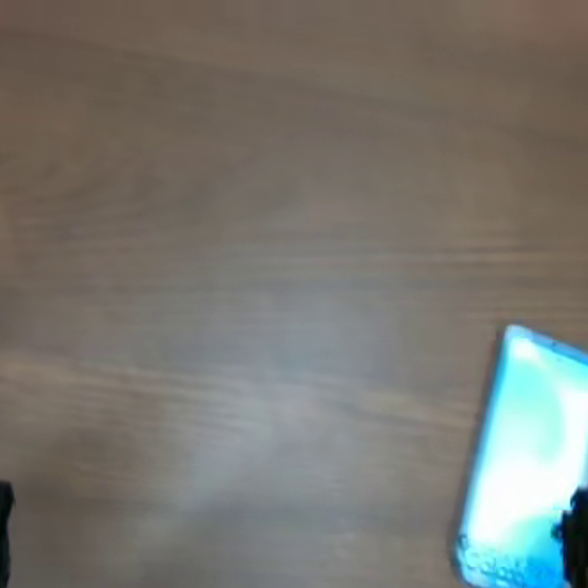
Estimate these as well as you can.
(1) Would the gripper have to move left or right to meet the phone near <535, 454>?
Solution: right
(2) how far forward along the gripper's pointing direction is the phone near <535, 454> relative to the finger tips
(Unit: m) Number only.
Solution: 0.215
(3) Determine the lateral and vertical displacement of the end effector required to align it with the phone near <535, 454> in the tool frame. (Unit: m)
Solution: right: 0.148 and down: 0.161
